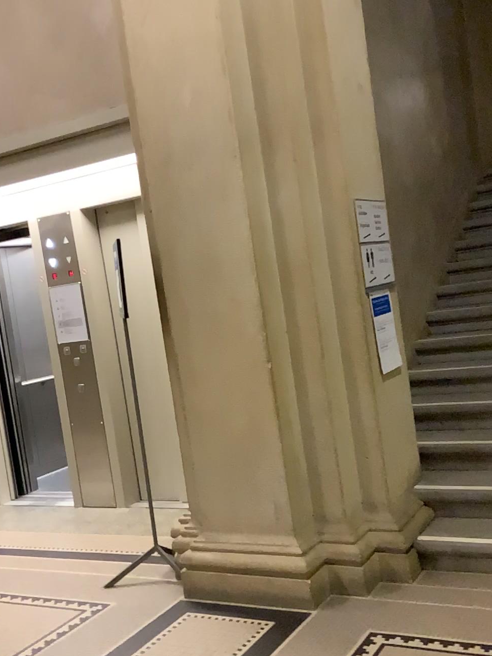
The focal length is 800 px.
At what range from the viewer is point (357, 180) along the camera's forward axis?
396cm

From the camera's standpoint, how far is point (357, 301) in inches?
152

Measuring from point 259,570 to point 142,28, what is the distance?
8.60 ft

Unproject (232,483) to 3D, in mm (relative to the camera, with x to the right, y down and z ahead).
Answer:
(-64, 746, 3874)

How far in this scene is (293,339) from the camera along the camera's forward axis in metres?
3.80

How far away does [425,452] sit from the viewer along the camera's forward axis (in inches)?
182

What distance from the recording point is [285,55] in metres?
3.78

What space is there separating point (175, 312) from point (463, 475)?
1788 mm

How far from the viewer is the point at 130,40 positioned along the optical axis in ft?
12.7

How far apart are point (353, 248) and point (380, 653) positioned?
1800mm

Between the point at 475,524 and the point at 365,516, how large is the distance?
1.84ft

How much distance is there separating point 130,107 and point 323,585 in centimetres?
244

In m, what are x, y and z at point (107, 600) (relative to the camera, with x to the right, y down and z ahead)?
(-0.70, 1.37, 4.06)

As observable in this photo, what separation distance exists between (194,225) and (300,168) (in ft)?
1.86

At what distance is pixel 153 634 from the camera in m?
3.57

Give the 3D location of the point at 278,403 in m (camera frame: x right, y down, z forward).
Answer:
(0.15, 0.36, 3.81)

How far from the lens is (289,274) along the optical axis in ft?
12.4

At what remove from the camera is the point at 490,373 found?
15.8ft
